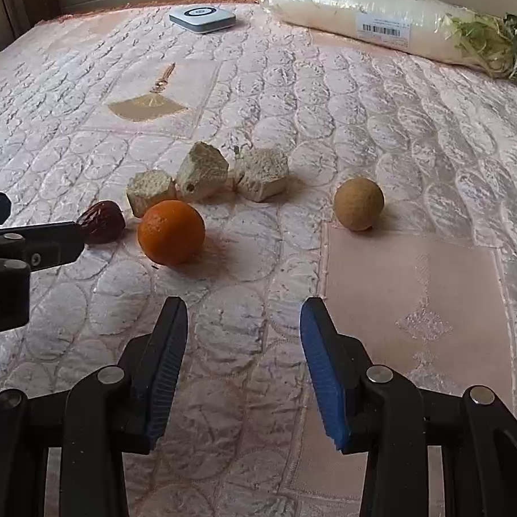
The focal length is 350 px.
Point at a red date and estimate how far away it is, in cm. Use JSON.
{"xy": [103, 221], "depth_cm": 17.8}
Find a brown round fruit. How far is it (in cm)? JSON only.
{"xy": [357, 204], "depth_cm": 16.7}
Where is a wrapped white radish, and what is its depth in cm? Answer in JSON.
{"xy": [394, 20], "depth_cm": 29.6}
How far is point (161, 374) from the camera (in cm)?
7.9
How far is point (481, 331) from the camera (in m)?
0.132
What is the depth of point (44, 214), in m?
0.204
